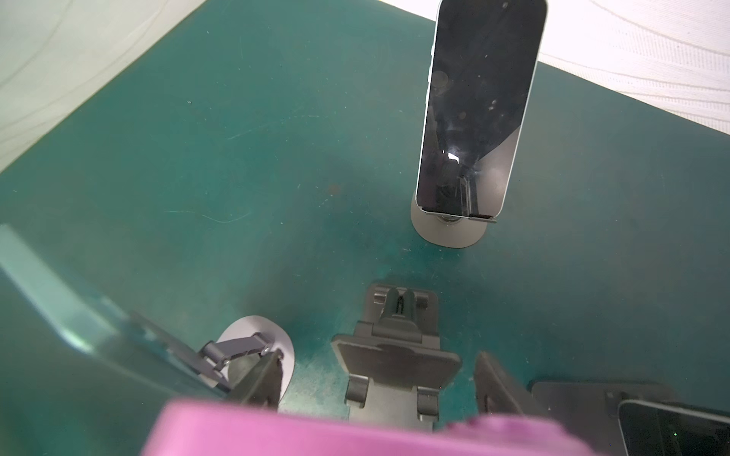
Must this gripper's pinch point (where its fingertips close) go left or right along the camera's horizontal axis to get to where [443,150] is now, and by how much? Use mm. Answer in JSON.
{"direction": "right", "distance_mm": 53}

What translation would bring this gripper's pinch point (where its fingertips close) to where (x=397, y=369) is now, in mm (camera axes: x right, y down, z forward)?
(13, 32, 56)

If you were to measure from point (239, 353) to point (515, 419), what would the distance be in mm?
203

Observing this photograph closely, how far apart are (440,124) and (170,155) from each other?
351 mm

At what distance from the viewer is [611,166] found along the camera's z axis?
28.7 centimetres

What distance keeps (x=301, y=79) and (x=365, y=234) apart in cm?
24.3

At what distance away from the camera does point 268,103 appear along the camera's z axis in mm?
357

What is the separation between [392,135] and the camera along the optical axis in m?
0.323

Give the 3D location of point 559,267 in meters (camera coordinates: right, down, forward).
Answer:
(0.178, 0.044, 0.252)

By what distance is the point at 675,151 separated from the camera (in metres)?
0.288

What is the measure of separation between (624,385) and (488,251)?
14.3cm

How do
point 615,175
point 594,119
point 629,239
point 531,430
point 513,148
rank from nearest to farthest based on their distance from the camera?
point 531,430 < point 513,148 < point 629,239 < point 615,175 < point 594,119

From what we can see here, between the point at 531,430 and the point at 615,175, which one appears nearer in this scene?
the point at 531,430

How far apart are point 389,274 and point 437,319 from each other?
0.060 meters

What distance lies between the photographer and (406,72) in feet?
1.179

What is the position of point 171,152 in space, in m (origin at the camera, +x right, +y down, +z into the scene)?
(-0.274, -0.084, 0.338)

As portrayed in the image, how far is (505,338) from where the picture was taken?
9.20 inches

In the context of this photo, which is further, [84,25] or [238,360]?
[84,25]

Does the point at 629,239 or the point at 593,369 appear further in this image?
the point at 629,239

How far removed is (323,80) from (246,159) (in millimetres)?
150

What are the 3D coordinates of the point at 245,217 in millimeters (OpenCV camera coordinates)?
(-153, -3, 297)

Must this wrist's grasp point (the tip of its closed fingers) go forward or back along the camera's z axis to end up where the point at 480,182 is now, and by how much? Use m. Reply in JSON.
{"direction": "forward", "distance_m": 0.109}

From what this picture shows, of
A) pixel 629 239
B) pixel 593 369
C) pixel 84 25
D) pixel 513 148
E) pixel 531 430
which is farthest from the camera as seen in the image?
pixel 84 25

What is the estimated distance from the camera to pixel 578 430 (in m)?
0.201

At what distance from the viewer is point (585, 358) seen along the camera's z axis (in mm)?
224

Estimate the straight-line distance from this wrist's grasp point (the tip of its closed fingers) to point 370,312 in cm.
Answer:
15.4

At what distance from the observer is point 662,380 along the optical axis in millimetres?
214
